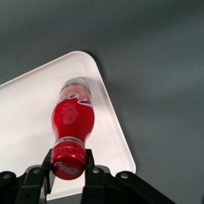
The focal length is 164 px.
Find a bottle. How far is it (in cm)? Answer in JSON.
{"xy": [72, 116], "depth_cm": 16.7}
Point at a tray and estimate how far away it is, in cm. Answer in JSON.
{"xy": [4, 128], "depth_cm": 33.9}
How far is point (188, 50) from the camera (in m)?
0.26
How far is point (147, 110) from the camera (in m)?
0.29
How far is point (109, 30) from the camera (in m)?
0.27
